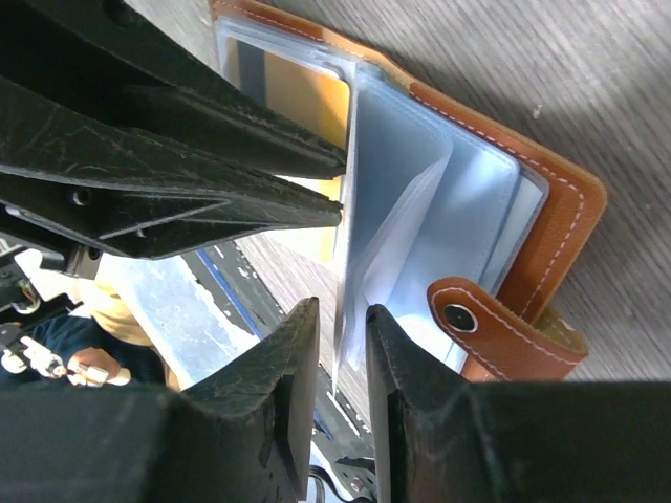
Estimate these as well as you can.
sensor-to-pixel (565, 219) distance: 10.2 centimeters
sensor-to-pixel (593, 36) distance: 9.2 centimeters
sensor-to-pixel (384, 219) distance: 14.5 centimeters
